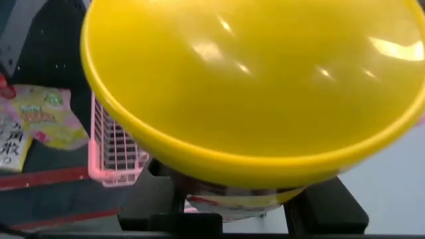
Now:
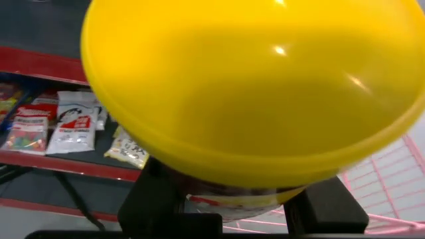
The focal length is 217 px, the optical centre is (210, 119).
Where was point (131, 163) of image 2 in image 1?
[2, 169]
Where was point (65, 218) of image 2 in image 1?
out of view
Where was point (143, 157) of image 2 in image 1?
[19, 158]
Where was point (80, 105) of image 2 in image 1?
out of view
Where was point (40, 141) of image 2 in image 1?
out of view
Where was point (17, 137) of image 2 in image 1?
out of view
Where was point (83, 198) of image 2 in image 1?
out of view
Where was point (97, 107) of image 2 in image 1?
out of view
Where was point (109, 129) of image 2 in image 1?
out of view
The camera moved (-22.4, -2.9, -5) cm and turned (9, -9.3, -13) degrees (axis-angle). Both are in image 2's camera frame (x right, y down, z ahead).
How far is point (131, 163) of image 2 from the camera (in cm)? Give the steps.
In image 1: (2, 169)
Lens distortion: small
Corrected for the turn = (2, 169) rotated by (-9, 9.3, 13) degrees = (47, 157)
Shift in x = 47 - 131 = -84 px
Pixels from centre = 47 - 210 = -163 px
Depth = (focal length · move right - pixels from centre · move ahead) / shift = (217 · (-22.4) - (-163) · (-5)) / (-84) = (-4860.8 - 815) / (-84) = -5675.8 / (-84) = 67.6 cm
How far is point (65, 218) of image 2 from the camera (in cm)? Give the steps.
In image 1: out of view, so can't triangulate
Depth by eye ≈ 101.4 cm
